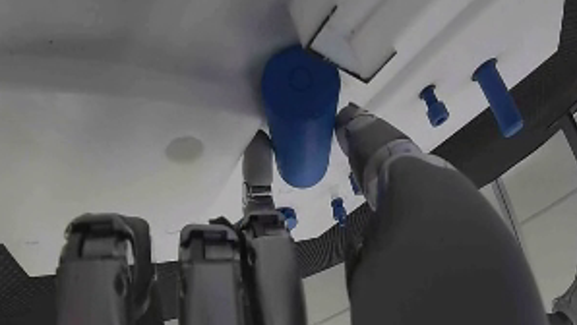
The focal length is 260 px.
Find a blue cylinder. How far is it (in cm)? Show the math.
Pixel: (498, 95)
Opposite edges: (482, 66), (514, 132)
Span in pixels = √((514 − 482)² + (132 − 66)²) = 73 px
Real span ≈ 4.3 cm
Depth = focal length × real span ÷ span in pixels = 260 × 4.3 ÷ 73 = 15.3 cm
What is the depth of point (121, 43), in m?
0.070
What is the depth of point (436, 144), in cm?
26.2
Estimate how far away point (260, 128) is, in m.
0.136
